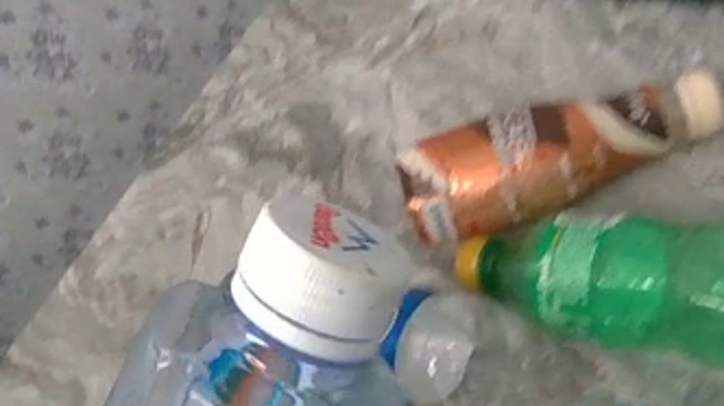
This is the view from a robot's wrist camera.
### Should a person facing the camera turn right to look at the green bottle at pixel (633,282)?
no

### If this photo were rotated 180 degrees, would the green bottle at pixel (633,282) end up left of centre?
yes

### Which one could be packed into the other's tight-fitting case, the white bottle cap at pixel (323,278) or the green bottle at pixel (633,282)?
the white bottle cap

